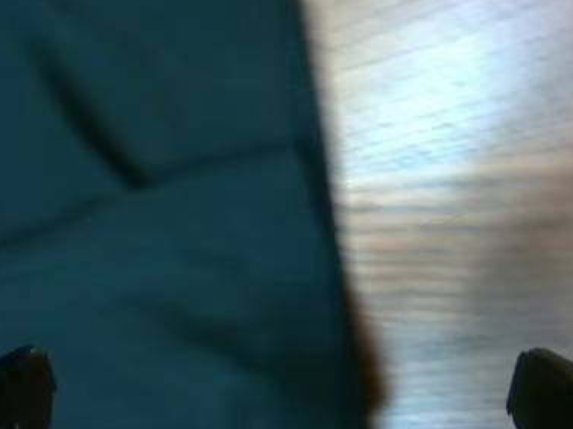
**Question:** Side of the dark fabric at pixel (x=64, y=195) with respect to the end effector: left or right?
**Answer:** left

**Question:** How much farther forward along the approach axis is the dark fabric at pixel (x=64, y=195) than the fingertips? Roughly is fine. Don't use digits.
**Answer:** seventeen centimetres

